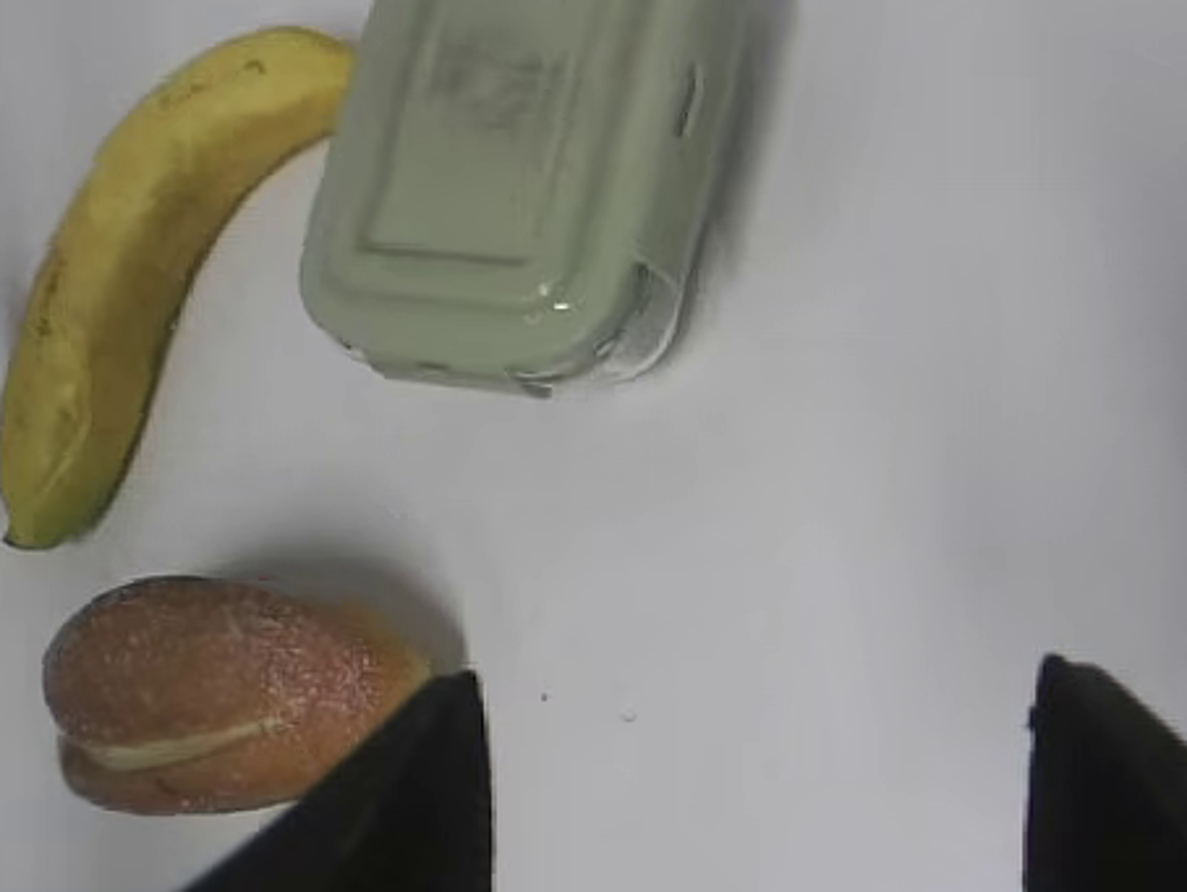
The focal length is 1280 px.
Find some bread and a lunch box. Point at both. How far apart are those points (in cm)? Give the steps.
Bread: at (215, 691), depth ≈ 32.0 cm
Lunch box: at (529, 132), depth ≈ 31.6 cm
Gap across the image ≈ 15.8 cm
Depth gap = 32.0 - 31.6 = 0.4 cm
Total distance = √(gap across the image² + depth gap²) = √(15.8² + 0.4²) = 15.8 cm
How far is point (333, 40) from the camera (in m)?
0.403
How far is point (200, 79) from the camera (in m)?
0.405
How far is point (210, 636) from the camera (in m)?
0.323
